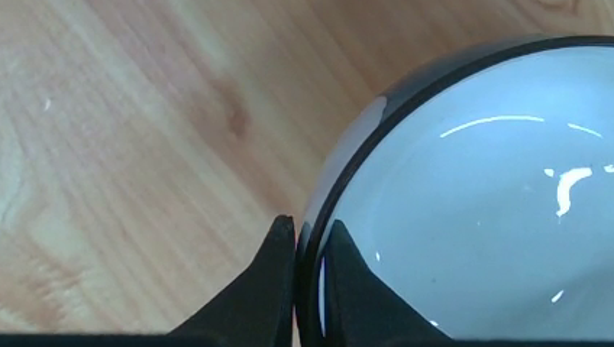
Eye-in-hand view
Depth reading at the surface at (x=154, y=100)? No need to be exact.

20 centimeters

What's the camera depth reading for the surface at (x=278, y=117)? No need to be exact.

21 centimeters

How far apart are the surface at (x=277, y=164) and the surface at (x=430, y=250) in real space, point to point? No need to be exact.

8 centimeters

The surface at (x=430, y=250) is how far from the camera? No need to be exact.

15 centimeters

